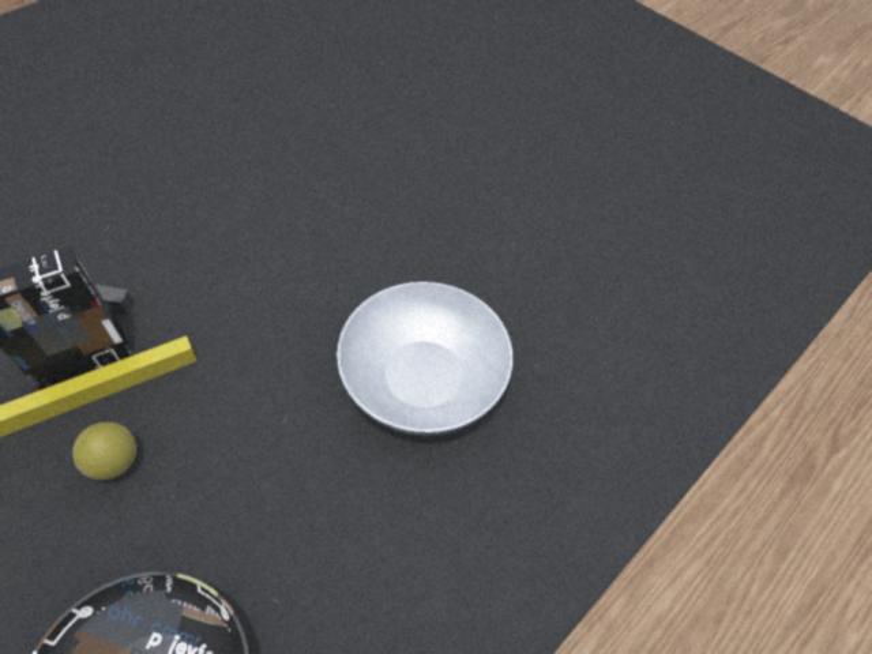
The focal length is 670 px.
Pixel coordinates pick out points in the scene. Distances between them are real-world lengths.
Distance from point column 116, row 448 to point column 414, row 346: 23.1 centimetres
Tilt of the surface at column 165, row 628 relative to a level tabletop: 30°
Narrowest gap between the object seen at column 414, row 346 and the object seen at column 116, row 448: 15.1 centimetres
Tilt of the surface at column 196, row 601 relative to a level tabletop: 48°
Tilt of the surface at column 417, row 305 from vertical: 48°
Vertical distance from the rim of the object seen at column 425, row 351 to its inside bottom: 3.3 centimetres
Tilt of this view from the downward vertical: 34°
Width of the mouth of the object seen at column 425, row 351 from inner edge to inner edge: 13.0 centimetres
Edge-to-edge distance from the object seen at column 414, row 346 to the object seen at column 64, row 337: 16.6 centimetres
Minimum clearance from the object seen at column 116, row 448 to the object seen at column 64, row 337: 6.3 centimetres
